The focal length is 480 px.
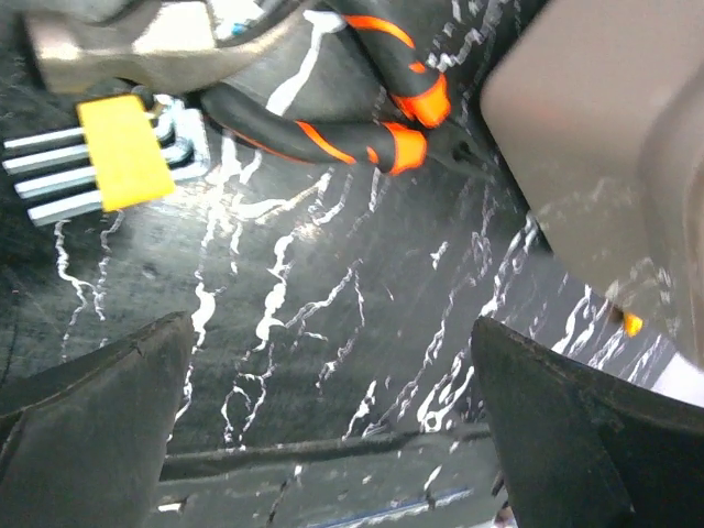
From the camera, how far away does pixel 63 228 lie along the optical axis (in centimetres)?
15.1

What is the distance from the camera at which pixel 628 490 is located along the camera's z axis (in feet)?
0.23

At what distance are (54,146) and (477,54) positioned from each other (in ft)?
0.58

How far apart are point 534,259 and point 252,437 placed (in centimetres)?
21.9

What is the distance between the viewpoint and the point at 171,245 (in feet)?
0.58

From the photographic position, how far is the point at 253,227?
0.630ft

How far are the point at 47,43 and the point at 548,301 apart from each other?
0.36m

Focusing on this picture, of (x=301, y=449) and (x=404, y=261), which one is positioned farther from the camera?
(x=301, y=449)

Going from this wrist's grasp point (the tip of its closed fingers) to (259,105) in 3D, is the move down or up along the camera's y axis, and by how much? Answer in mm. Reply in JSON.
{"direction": "up", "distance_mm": 72}

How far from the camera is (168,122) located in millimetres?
151

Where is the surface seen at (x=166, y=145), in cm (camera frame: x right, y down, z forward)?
(-6.1, -3.9, 15.5)

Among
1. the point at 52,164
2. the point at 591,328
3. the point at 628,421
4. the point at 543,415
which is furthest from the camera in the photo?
the point at 591,328

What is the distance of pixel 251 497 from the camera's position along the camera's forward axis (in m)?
0.27

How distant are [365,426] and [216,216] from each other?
18.7 centimetres

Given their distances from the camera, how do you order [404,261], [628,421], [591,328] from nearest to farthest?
[628,421], [404,261], [591,328]

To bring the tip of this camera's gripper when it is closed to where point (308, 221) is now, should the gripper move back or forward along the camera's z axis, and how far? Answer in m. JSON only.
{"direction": "forward", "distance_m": 0.058}

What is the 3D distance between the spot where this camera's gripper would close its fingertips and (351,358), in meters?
0.12

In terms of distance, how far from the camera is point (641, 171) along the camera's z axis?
161 mm

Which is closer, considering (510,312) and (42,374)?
(42,374)

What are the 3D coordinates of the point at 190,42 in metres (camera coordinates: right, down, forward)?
(-0.045, -0.062, 0.132)

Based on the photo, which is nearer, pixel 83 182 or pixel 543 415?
pixel 543 415

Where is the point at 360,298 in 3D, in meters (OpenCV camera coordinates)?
(0.004, 0.018, 0.249)

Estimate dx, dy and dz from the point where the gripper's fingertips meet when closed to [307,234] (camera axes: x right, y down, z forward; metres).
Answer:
(-0.013, -0.032, 0.061)

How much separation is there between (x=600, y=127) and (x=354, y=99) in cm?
9.1

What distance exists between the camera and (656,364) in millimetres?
646

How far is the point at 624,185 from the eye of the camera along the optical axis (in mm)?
176

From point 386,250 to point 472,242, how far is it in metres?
0.07
